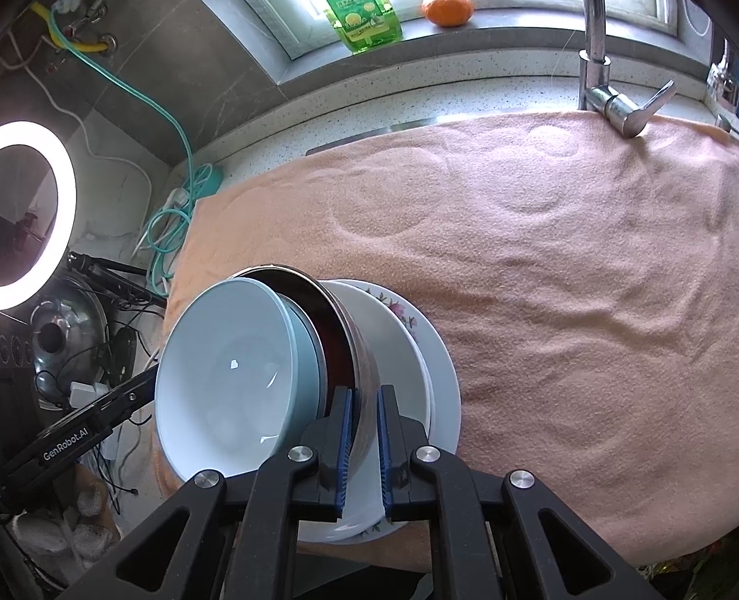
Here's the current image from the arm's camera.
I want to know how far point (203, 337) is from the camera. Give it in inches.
6.1in
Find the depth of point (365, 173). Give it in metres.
0.304m
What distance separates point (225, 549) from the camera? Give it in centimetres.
4.9cm
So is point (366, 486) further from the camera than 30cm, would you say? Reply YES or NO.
NO
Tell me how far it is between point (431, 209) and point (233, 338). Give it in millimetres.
193mm
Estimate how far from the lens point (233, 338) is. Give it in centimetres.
15.2cm
